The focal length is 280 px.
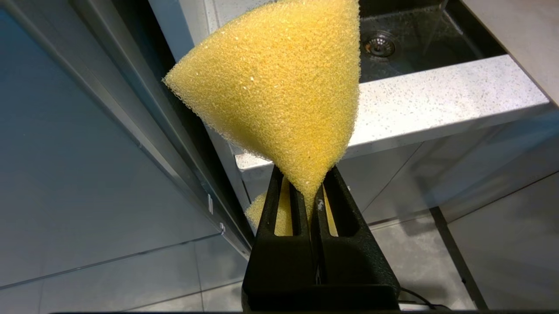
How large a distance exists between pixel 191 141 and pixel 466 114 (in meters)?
0.38

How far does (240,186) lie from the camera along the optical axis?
419 millimetres

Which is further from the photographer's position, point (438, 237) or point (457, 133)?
point (438, 237)

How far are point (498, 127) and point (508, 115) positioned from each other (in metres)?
0.05

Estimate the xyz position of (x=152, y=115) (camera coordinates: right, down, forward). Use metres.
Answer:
(-0.098, -0.035, 0.216)

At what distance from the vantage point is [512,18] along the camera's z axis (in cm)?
49.1

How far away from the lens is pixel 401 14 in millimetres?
823

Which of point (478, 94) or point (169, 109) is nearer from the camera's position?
point (169, 109)

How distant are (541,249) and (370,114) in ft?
1.89

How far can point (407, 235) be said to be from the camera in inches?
39.81

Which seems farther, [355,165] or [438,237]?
[438,237]

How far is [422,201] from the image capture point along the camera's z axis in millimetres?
816

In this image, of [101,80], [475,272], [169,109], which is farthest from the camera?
[475,272]

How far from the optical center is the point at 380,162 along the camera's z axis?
485 mm

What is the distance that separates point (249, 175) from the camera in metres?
0.39

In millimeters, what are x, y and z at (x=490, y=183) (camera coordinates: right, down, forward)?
(536, 58, 720)

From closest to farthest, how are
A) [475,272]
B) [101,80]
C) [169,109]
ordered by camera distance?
1. [101,80]
2. [169,109]
3. [475,272]

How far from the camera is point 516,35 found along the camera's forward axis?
0.47m

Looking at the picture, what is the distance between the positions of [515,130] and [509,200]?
29.3 cm

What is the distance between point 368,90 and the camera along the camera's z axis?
425mm

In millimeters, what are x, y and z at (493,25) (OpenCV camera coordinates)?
(363, -231, 480)

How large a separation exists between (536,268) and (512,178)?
0.717ft

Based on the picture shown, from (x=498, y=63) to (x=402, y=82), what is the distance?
16.3 cm
